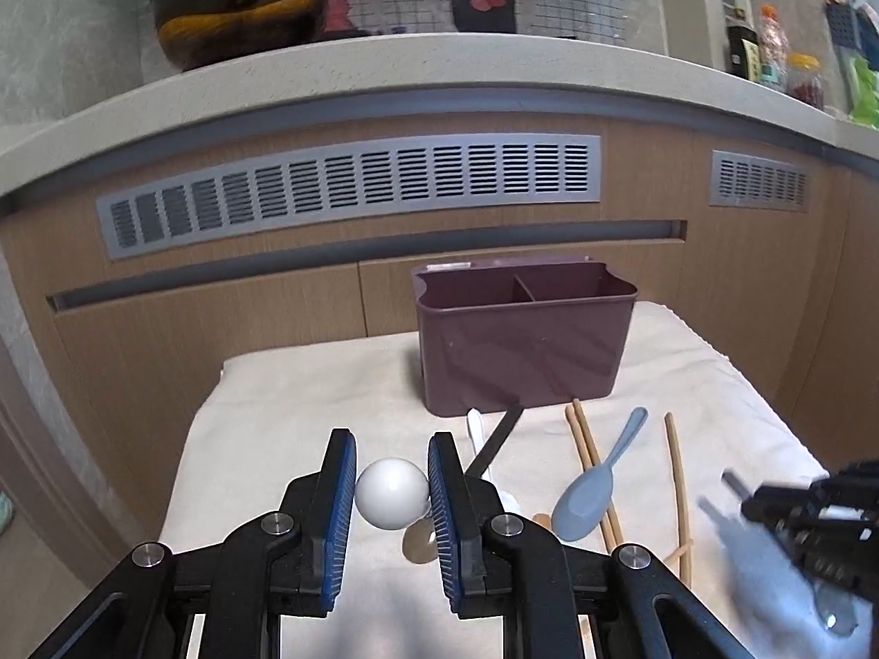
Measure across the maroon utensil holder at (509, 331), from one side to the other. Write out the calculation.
Actual size ~ 13.3 cm
Edges: (521, 258), (537, 406)
Size in the image = sqrt((537 - 521)**2 + (406 - 258)**2) = 149 px
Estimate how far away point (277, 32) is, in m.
0.503
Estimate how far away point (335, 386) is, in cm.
41.7
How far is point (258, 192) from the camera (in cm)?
42.1
